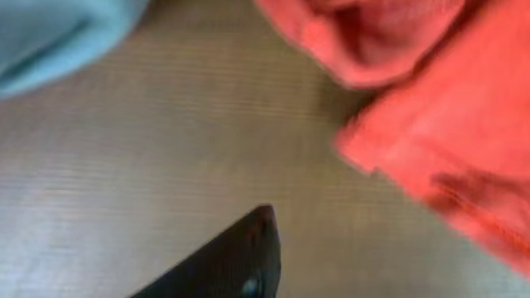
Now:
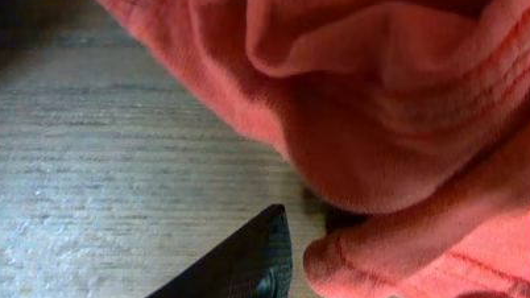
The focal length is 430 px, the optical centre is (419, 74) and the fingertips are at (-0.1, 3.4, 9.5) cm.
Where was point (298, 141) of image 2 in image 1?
[338, 46]
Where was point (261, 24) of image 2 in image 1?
out of view
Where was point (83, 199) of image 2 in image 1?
[216, 95]
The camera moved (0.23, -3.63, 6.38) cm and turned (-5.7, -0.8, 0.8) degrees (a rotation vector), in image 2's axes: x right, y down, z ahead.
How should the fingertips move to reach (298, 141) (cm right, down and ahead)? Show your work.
In image 1: (338, 46)
Lens distortion: small
Corrected for the turn = (338, 46) rotated by (5.7, 0.8, -0.8) degrees = (343, 4)
Parallax in y = 4 - 141 = -137 px
Pixels from centre = 4 - 74 = -70 px
Depth = (focal length × move down - pixels from centre × move ahead) / parallax = (430 × (-3.63) - (-70) × 6.38) / (-137) = (-1560.9 - (-446.6)) / (-137) = -1114.3 / (-137) = 8.1 cm
Right of the camera = (x - centre x) × depth / focal length = (298 - 419) × 8.1 / 430 = -2.3 cm
Down from the camera = (y - centre y) × depth / focal length = (141 - 74) × 8.1 / 430 = 1.3 cm
From the fingertips = (right, down, depth) - fingertips = (-2.3, 1.3, 8.1) - (-0.1, 3.4, 9.5) = (-2.2, -2.1, -1.4) cm
If I closed now, would that point be between the fingertips? no
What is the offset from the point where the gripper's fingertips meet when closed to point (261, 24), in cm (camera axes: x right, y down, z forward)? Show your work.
In image 1: out of view, so can't triangulate
Estimated depth ≈ 8.1 cm
Right of the camera = (x - centre x) × depth / focal length = (261 - 419) × 8.1 / 430 = -3.0 cm
Down from the camera = (y - centre y) × depth / focal length = (24 - 74) × 8.1 / 430 = -0.9 cm
From the fingertips = (right, down, depth) - fingertips = (-3.0, -0.9, 8.1) - (-0.1, 3.4, 9.5) = (-2.9, -4.3, -1.4) cm
If I closed now, would that point be between the fingertips? no
